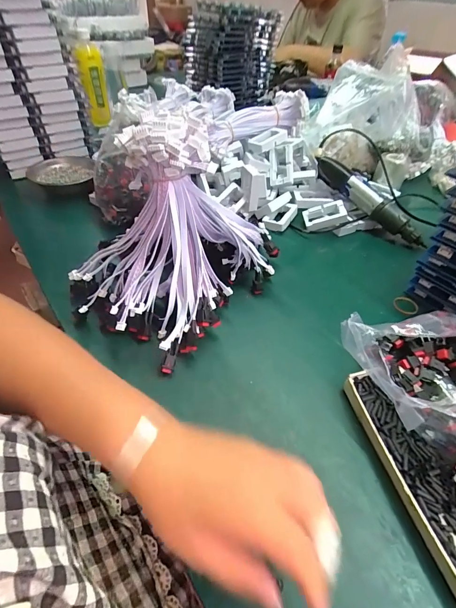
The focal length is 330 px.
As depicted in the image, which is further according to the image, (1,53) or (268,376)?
(1,53)

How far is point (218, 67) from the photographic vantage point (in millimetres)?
844

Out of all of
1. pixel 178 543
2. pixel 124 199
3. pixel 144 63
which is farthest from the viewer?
pixel 144 63

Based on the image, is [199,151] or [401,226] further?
[401,226]

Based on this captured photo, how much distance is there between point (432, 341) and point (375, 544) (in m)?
0.205

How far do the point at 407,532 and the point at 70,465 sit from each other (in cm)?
28.0

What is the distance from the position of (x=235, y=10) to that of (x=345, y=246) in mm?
645

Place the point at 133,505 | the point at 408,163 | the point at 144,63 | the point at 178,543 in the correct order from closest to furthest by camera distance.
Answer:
the point at 178,543
the point at 133,505
the point at 408,163
the point at 144,63

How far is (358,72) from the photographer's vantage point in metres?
0.648

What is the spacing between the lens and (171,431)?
0.216m

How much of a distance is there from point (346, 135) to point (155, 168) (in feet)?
1.565

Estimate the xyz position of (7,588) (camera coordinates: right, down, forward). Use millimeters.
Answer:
(-101, 130, 150)

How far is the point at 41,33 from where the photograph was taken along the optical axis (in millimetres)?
567

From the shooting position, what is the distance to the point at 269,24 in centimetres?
87.8

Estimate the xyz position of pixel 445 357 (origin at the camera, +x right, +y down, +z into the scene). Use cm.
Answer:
(22.6, 5.5, 34.0)

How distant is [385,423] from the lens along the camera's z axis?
1.019 feet

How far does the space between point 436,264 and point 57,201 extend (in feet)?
2.088

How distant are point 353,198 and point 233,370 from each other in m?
0.379

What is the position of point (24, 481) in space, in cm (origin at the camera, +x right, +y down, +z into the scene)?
(-10.7, 9.3, 17.3)

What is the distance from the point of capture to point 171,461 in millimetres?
199

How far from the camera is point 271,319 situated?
418mm

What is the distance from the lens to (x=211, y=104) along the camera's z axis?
0.737m

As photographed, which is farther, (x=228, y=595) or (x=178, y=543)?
(x=228, y=595)
